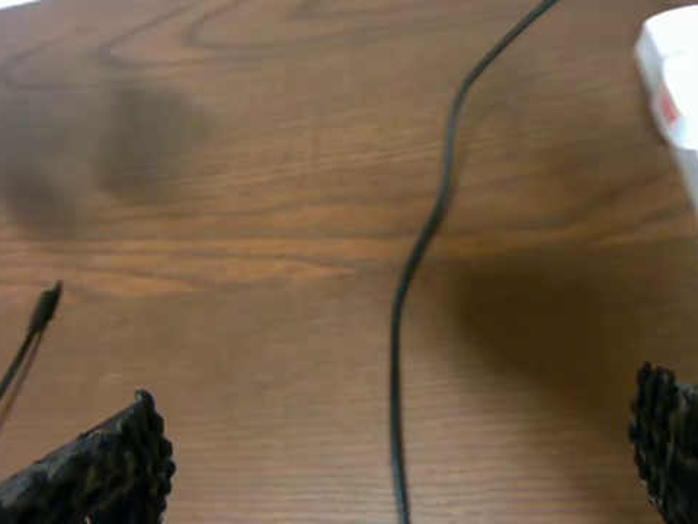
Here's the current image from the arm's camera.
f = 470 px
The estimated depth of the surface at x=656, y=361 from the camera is 22.4 centimeters.
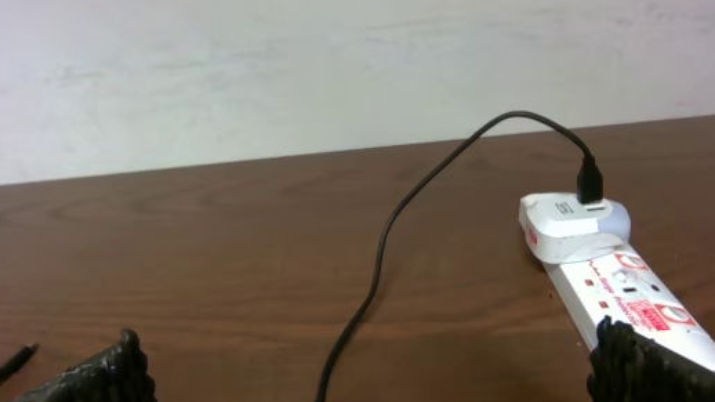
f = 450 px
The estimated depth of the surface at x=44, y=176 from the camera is 65.4 centimeters.
